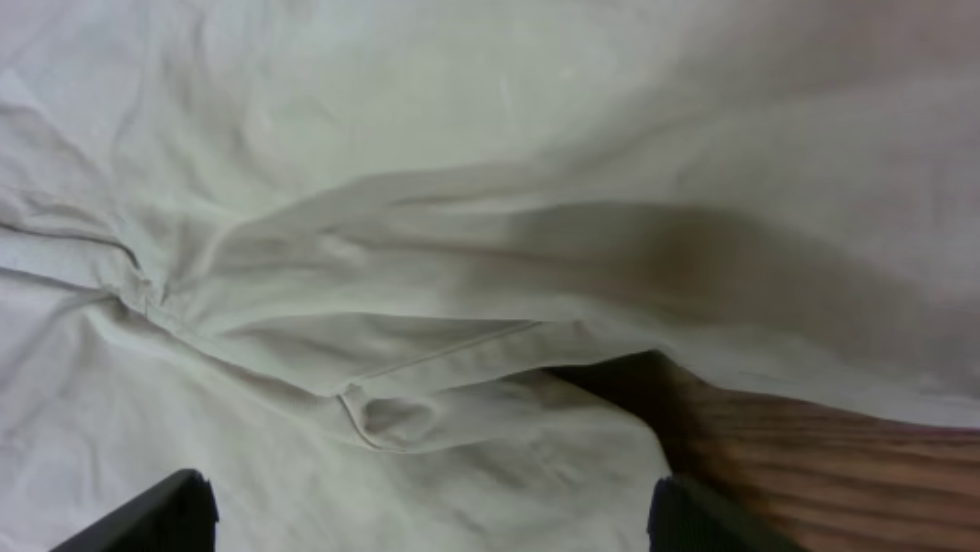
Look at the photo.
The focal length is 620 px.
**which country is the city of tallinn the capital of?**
tallinn is the capital of estonia.

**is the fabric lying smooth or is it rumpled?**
it's rumpled, with loose folds and creases.

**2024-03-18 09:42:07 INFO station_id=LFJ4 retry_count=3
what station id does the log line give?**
the station id is LFJ4.

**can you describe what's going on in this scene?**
a pale, off-white piece of fabric with visible seams fills most of the view, lying in loose folds. a brown wood-look surface shows at the lower right, and two dark gripper tips poke in from the bottom edge.

**fingers to the cloth @ (401, 191) how far
Give it in mm.**
~128mm

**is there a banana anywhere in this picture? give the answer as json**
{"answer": "no"}

